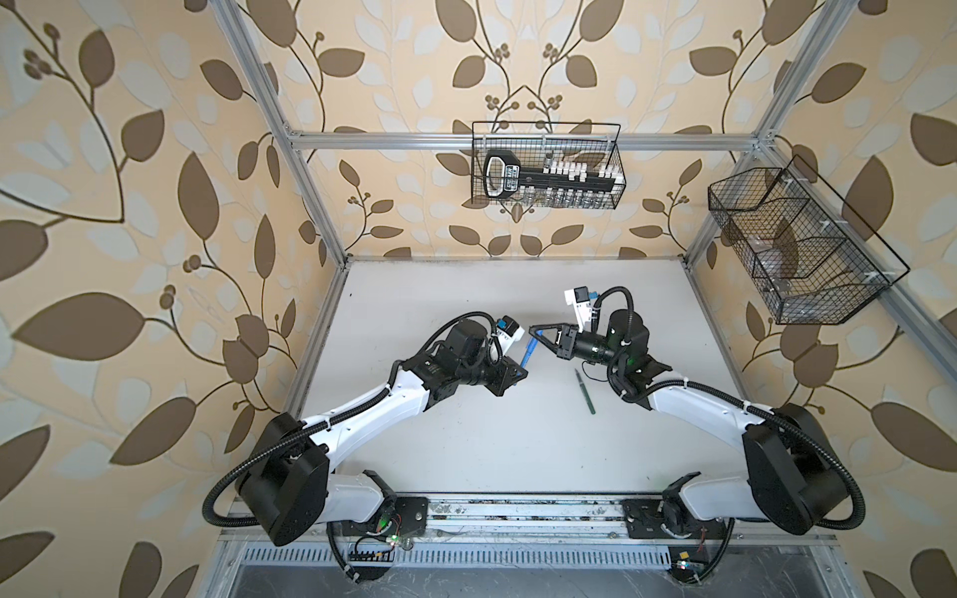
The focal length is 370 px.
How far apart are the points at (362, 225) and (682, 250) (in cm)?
105.9
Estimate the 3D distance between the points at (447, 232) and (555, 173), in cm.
45.1
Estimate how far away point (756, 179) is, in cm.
94.2
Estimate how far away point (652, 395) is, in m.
0.606
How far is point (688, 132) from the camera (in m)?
0.924
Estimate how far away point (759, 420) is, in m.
0.465
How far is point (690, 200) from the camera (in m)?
1.078
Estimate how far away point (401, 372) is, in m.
0.579
